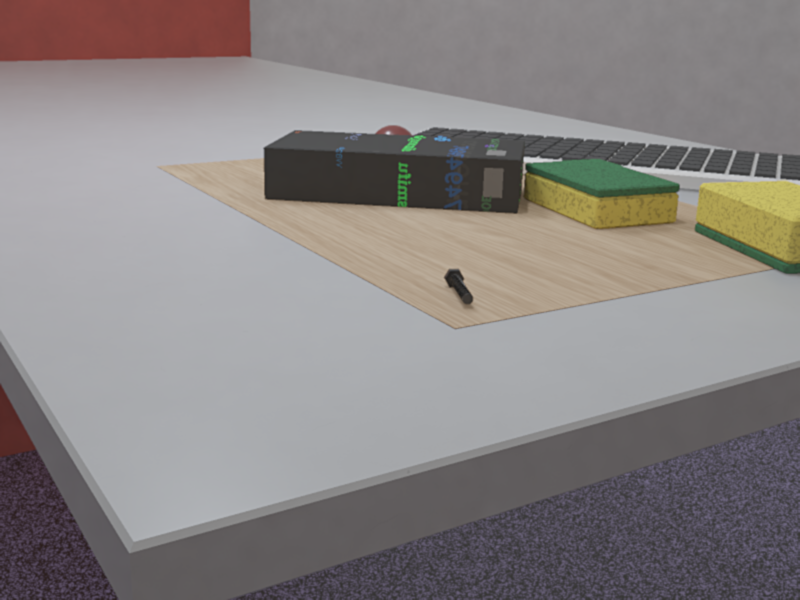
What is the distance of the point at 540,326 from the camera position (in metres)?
0.459

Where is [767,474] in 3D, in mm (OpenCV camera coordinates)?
(737, 350, 1947)

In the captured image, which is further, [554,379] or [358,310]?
[358,310]

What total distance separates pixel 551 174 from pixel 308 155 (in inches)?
6.78

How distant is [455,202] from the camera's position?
682 millimetres

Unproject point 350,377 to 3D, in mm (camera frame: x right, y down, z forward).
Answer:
(-20, 32, 395)

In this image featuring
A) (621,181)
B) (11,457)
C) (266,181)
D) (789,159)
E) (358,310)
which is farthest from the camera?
(11,457)

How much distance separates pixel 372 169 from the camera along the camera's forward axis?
2.245 feet

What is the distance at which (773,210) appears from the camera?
0.559 m

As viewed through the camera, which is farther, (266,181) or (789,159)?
(789,159)

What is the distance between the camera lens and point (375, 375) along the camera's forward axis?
0.397 metres

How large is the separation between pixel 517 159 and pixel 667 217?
0.109 m

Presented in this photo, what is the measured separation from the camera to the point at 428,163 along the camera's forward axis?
677 millimetres

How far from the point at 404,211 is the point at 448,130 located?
0.922 feet

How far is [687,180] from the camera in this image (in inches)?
30.20

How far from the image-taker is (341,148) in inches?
27.22

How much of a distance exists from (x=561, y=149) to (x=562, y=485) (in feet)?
1.731

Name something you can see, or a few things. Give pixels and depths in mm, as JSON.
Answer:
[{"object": "sponge", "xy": [753, 220], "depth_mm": 576}, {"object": "box", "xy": [395, 171], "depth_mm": 682}]
